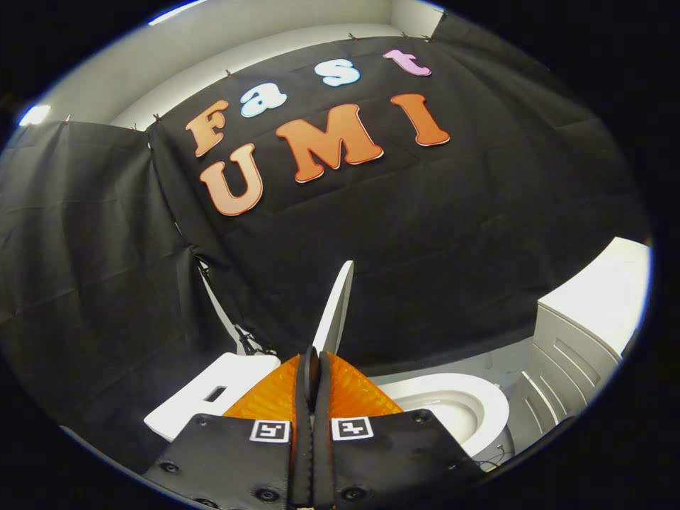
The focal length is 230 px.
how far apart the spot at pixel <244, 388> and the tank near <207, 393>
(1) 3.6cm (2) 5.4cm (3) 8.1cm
(3) 8.1cm
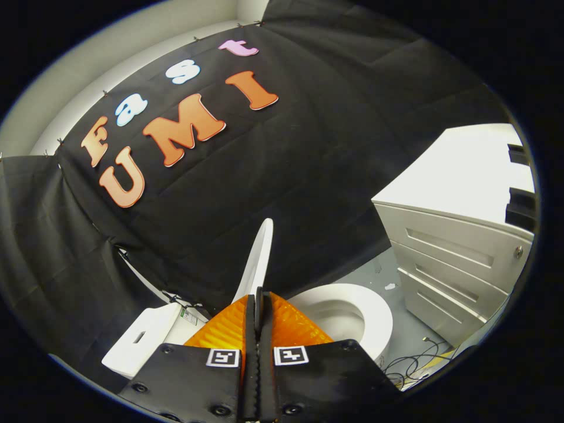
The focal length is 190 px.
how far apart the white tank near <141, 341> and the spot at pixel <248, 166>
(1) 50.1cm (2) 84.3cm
(2) 84.3cm
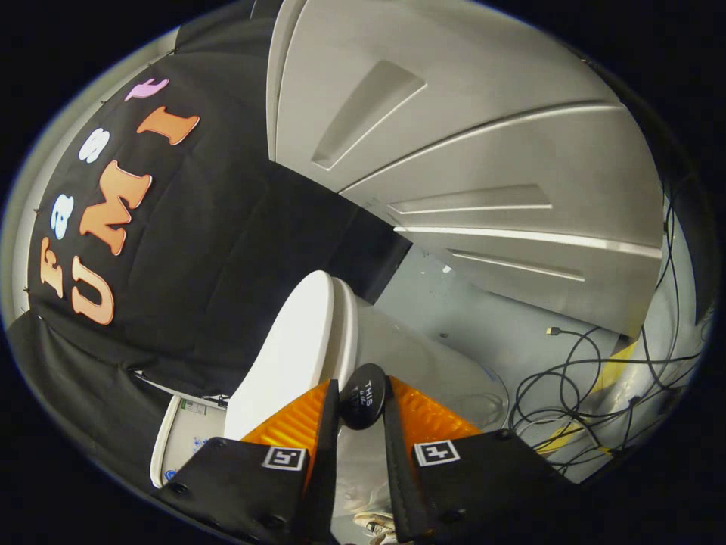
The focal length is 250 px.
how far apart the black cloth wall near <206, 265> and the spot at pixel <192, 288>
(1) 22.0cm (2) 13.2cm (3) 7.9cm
(2) 13.2cm
